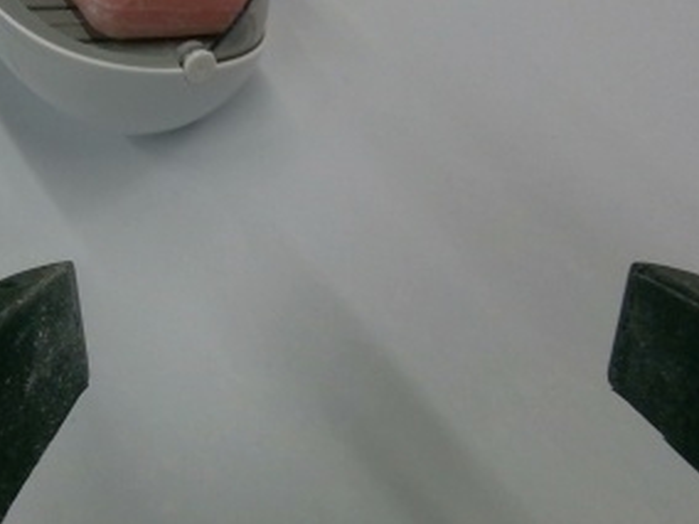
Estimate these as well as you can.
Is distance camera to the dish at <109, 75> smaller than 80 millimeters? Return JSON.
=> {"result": false}
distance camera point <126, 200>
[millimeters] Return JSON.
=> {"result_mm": 177}
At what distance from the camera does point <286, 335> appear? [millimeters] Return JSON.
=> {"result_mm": 165}
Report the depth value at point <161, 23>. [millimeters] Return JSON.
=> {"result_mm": 149}
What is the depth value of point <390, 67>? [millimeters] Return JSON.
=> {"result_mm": 207}
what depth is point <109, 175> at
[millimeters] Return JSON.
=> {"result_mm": 181}
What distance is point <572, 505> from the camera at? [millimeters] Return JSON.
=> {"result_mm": 155}
